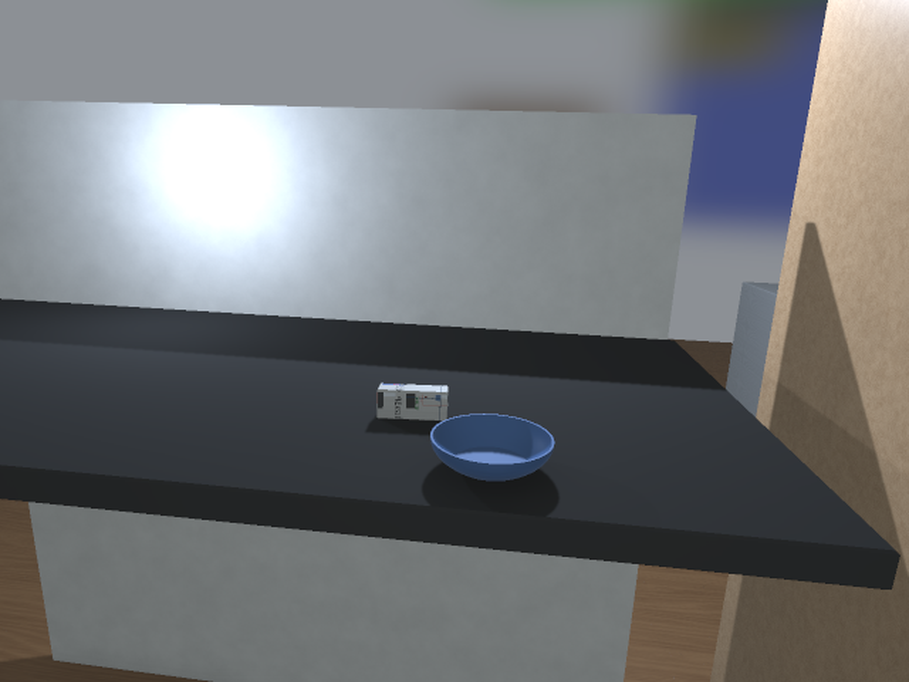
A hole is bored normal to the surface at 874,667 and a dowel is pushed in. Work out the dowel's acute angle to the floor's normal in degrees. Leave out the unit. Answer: 90
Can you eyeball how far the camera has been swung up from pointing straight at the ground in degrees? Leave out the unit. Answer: 76
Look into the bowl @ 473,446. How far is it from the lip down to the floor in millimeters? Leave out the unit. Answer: 23
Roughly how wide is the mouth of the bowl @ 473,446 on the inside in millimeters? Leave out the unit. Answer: 97
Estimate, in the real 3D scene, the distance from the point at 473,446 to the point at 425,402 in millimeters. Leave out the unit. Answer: 84
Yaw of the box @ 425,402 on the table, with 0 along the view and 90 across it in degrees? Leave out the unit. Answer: 89
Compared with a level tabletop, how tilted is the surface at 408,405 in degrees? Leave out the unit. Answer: 90
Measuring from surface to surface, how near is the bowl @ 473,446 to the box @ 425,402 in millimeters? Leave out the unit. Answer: 54
